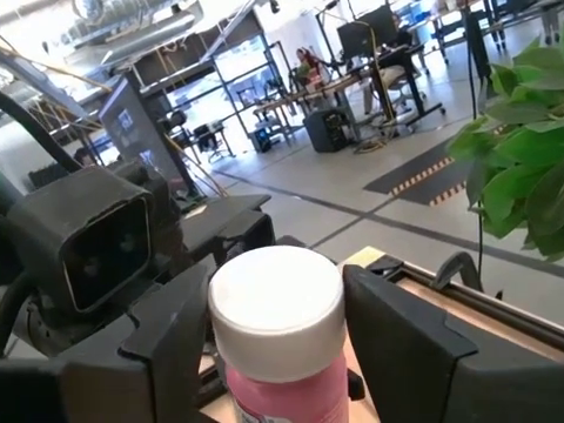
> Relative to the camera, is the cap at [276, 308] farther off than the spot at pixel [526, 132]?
No.
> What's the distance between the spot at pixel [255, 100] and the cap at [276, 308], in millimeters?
roughly 5896 mm
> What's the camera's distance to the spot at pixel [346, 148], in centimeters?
It's roughly 514.1 cm from the lens.
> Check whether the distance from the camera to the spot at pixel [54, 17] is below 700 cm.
Yes.
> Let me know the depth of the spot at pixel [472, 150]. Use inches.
The camera is 11.5 in from the spot at pixel [472, 150].
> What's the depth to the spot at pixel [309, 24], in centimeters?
542.1 cm or so.
